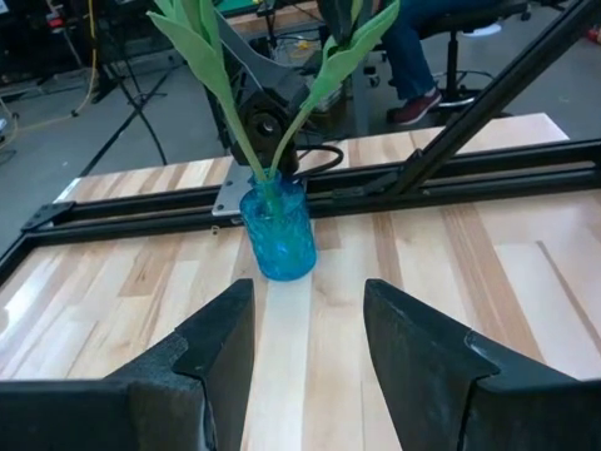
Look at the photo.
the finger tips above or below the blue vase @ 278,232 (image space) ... Below.
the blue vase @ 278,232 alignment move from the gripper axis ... Left by 0.5 cm; down by 8.1 cm.
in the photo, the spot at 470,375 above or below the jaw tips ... Below.
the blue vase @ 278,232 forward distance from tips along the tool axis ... 27.1 cm.
